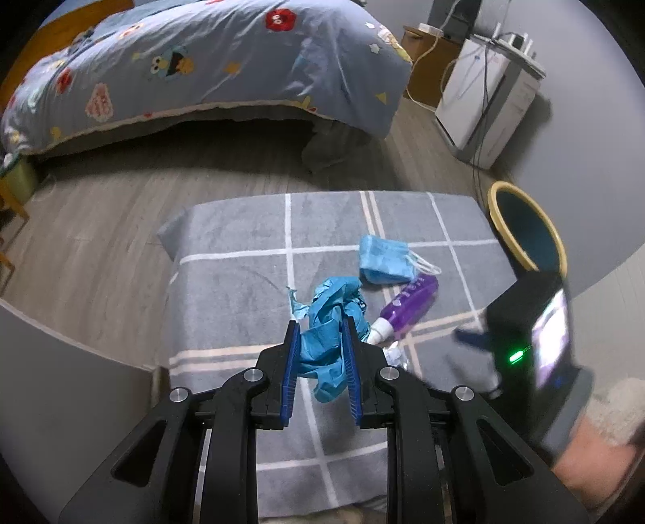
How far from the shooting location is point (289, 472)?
181mm

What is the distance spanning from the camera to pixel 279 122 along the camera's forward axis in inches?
33.75

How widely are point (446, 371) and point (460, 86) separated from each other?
123.4 cm

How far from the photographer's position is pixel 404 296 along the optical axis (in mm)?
273

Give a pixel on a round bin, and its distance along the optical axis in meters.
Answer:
(528, 229), 0.473 meters

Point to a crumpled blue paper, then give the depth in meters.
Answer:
(329, 322), 0.129 meters

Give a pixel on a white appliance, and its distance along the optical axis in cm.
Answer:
(479, 100), 69.9 cm

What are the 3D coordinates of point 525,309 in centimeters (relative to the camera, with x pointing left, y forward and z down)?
(-10.8, 9.8, 2.3)

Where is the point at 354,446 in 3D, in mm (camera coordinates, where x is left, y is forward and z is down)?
(-33, 205, 186)

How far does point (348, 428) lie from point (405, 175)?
79.9 centimetres

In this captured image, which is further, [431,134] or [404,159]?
[431,134]

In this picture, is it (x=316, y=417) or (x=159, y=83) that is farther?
(x=159, y=83)

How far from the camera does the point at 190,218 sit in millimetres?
309

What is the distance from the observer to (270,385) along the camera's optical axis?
0.248 ft

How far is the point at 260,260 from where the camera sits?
0.296m

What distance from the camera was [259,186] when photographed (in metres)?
0.669

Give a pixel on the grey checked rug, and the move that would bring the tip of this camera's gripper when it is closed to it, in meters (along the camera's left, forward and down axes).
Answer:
(226, 306), offset (0.108, 0.131, 0.010)

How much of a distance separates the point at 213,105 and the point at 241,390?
0.737 meters

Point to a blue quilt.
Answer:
[210,65]

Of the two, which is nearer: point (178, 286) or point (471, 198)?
point (178, 286)

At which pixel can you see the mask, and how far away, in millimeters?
(383, 258), 299 millimeters

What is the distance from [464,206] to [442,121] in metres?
0.951

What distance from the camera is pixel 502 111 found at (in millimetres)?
675
